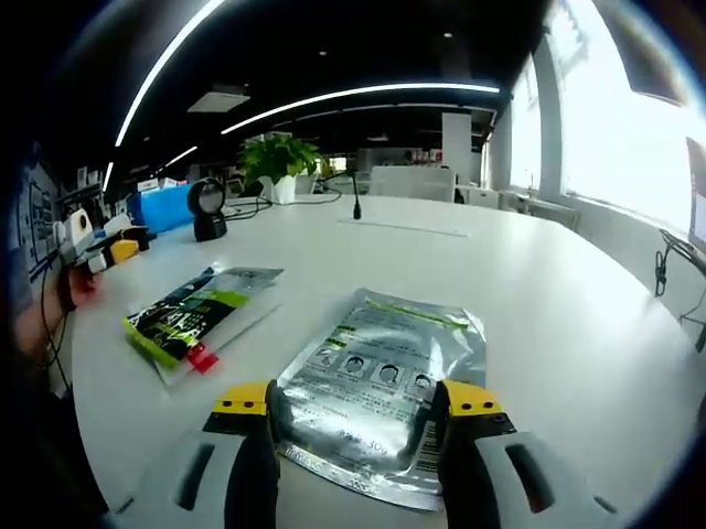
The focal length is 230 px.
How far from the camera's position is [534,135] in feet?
6.344

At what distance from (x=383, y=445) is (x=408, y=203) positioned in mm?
834

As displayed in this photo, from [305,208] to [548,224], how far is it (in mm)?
887

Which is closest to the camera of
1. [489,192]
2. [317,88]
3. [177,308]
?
[177,308]

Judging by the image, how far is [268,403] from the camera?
7.9cm

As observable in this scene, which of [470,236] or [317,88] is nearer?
[470,236]

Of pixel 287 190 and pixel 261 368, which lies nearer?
pixel 261 368

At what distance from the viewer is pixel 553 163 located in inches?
58.92

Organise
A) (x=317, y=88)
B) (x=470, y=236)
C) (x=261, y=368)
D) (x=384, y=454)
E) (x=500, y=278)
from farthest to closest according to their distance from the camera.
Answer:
(x=317, y=88) → (x=470, y=236) → (x=500, y=278) → (x=261, y=368) → (x=384, y=454)

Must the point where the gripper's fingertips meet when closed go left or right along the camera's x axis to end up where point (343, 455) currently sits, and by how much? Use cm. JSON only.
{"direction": "left", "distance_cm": 2.1}

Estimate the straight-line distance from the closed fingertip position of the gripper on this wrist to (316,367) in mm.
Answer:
44

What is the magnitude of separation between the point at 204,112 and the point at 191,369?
529.9 centimetres

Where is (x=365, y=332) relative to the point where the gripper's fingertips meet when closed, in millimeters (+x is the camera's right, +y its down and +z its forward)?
(-12, -11, 40)

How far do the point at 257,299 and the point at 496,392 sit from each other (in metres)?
0.210

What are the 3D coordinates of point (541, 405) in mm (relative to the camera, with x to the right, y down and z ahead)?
(109, 83, 97)

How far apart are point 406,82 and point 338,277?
13.574ft

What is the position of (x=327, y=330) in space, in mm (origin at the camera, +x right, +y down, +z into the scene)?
(-30, 44, 172)

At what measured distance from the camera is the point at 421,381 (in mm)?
123

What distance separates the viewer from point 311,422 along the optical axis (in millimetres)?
96

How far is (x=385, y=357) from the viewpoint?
143 mm

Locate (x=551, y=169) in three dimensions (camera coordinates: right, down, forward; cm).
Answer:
(176.4, -98.6, 155.8)

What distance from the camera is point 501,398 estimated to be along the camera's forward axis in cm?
11.0

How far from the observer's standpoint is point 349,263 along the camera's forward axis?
0.987ft

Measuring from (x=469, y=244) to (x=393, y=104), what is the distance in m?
5.136

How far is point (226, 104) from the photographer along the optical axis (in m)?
2.783

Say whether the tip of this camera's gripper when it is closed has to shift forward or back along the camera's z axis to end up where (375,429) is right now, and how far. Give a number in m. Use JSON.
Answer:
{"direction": "back", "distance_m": 0.033}
